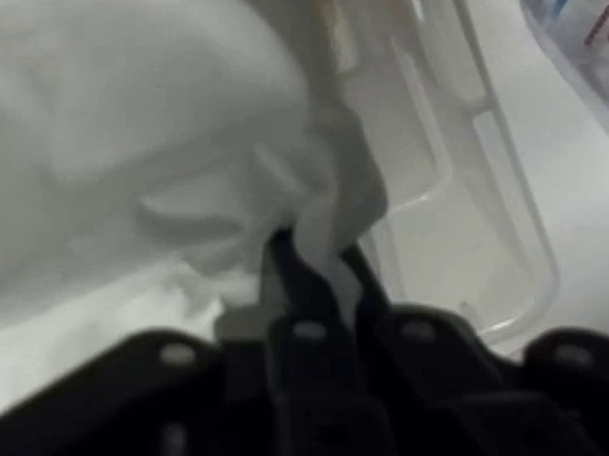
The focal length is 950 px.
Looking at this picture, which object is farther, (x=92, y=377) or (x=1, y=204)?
(x=1, y=204)

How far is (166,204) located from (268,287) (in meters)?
0.025

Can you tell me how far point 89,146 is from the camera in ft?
0.546

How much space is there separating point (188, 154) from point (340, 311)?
45 millimetres

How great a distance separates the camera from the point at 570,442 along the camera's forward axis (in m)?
0.104

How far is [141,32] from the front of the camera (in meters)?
0.165

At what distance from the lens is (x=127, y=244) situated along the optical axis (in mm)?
164

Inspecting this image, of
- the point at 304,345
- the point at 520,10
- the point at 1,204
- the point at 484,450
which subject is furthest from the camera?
the point at 520,10

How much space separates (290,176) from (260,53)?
22 mm

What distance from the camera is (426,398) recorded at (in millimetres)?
117

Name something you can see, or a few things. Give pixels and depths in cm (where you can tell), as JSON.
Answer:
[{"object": "crumpled white tissue", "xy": [36, 91], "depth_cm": 16.5}, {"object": "clear lunchbox", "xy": [444, 66]}]

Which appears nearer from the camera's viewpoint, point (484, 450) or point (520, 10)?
point (484, 450)

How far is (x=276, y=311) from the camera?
0.480ft

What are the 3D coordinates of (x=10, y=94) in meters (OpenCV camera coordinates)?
(-0.053, -0.024, 0.165)

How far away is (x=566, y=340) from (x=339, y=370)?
0.031 m

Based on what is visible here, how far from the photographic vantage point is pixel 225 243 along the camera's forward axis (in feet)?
0.541

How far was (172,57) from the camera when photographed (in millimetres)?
166

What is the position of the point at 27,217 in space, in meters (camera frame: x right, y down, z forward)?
(-0.049, -0.002, 0.165)
